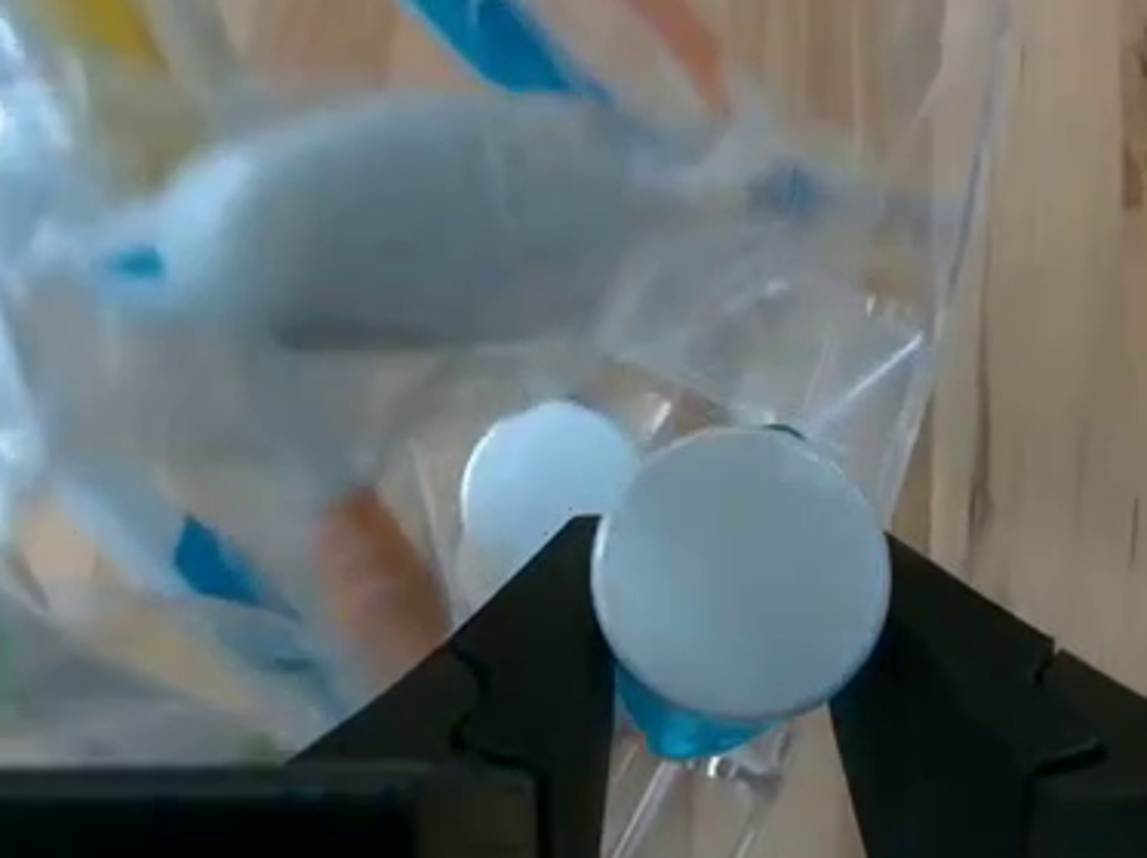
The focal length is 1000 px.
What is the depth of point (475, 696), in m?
0.07
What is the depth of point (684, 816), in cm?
20.1
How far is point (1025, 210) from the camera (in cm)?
23.4
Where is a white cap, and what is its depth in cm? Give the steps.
Position in the image: (739, 542)
Edge pixels: (625, 495), (866, 660)
Apparent size = sqrt((866 - 625)^2 + (660 - 495)^2) = 292 px
Real size: about 2.2 cm
Distance = focal length * real size / apparent size = 1000 * 2.2 / 292 = 7.5 cm
